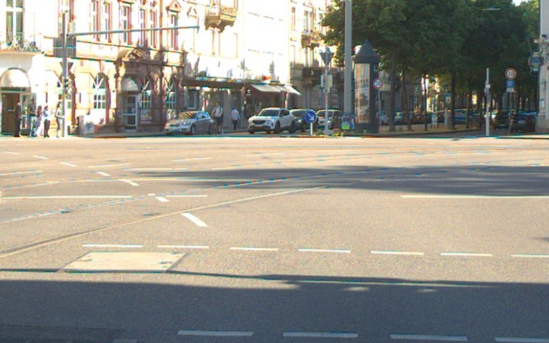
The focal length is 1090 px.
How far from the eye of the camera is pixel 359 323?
7466 millimetres

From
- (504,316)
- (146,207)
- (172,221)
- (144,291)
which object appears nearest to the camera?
(504,316)

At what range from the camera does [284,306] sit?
796cm

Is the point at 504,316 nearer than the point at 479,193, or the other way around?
the point at 504,316

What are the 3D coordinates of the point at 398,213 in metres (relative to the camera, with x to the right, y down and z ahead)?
(1.64, 0.52, 14.42)

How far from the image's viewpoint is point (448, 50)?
69242 millimetres

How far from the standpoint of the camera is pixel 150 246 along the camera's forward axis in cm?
1081

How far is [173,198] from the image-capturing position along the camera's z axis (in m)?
16.2

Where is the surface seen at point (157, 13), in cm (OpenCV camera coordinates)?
(-779, -1005, 7327)

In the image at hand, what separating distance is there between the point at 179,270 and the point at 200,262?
0.55 meters

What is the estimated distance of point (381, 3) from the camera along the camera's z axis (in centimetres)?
6588

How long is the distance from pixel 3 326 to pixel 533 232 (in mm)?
7009

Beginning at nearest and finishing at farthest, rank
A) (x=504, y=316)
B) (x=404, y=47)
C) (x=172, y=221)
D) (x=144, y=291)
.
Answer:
(x=504, y=316) → (x=144, y=291) → (x=172, y=221) → (x=404, y=47)

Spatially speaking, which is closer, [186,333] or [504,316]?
[186,333]

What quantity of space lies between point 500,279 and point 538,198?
7.71 metres

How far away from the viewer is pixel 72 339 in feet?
22.4

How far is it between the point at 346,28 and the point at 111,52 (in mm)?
15354

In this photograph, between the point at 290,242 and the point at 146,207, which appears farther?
the point at 146,207

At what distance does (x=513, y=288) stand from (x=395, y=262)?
1509mm

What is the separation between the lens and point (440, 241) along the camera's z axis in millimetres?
11601

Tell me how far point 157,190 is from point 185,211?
3206 millimetres

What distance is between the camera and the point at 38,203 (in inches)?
601

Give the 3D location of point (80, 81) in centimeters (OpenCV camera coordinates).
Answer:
(-1111, -497, 6358)
